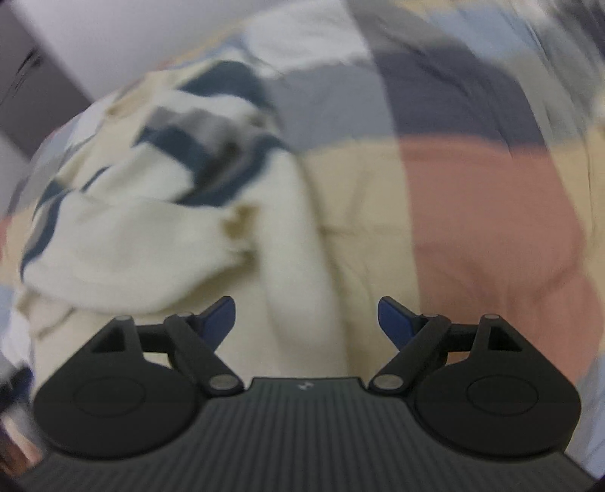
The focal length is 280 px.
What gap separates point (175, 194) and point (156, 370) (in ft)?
0.850

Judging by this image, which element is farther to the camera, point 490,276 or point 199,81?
point 199,81

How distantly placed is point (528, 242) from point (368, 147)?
0.175 meters

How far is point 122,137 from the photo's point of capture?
0.445 metres

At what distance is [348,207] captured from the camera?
9.52 inches

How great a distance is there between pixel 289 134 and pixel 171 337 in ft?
0.888

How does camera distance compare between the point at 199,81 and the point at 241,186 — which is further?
the point at 199,81

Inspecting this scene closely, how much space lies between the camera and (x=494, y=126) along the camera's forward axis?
0.775ft

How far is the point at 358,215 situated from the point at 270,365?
14.2 cm

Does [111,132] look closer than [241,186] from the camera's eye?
No

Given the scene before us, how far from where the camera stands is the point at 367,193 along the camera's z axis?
24.4cm

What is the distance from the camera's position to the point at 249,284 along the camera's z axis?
9.40 inches

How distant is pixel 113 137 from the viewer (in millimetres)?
455

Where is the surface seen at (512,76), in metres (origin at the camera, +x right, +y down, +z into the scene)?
(0.275, -0.227, 0.261)

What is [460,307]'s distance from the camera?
0.184 m

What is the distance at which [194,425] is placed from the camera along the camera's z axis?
0.044m

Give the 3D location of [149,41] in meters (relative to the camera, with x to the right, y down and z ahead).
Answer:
(-0.705, -0.892, 0.863)

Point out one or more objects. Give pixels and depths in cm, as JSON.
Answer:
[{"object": "quilt", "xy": [472, 212], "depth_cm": 20.9}, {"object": "sweater", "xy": [151, 212], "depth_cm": 25.5}]
